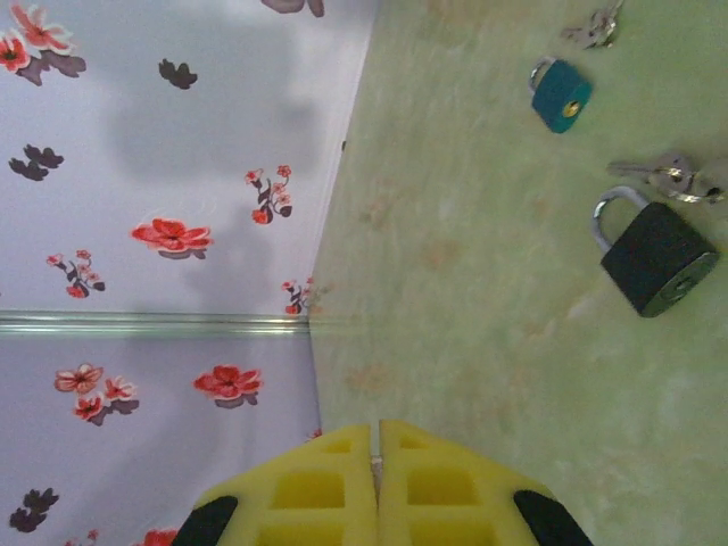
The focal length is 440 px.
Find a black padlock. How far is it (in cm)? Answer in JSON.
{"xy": [656, 258], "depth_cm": 15.2}
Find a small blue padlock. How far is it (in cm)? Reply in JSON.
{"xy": [560, 97], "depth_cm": 20.3}
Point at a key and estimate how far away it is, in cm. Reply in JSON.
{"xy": [669, 174], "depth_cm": 15.8}
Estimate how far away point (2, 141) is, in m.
0.545
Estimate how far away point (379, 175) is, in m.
0.474
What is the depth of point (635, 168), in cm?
17.3
